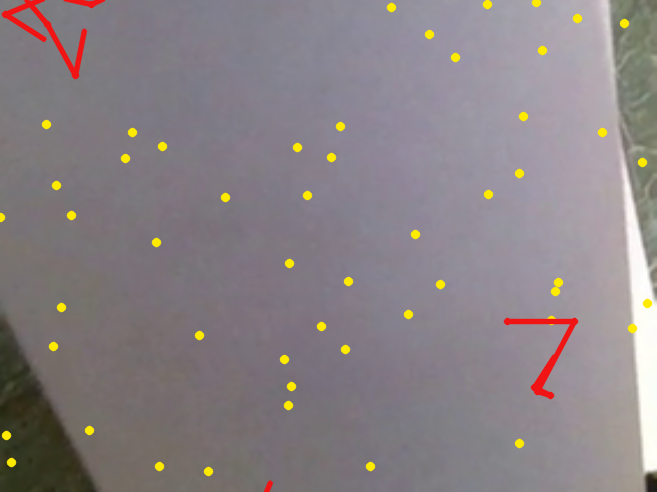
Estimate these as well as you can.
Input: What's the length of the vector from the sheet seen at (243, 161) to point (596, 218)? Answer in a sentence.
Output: I'd say 23 mm.
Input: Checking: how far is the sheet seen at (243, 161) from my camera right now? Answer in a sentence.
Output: I'd estimate 47 mm.
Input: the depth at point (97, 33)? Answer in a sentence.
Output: I'd say 44 mm.
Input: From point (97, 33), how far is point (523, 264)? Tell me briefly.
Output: Roughly 27 mm in a straight line.
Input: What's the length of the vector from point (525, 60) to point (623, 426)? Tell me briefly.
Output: 26 mm or so.
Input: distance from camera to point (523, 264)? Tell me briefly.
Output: Maybe 53 mm.
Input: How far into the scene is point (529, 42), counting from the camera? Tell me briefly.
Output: Around 50 mm.
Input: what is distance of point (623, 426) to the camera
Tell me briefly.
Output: Maybe 60 mm.
